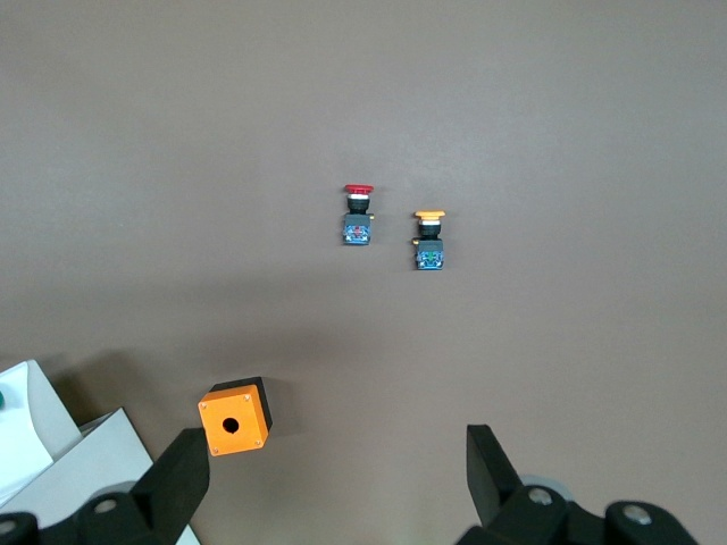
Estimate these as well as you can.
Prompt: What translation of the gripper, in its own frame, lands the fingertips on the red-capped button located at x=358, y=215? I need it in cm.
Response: 0.5 cm to the right, then 8.8 cm up, then 41.9 cm forward

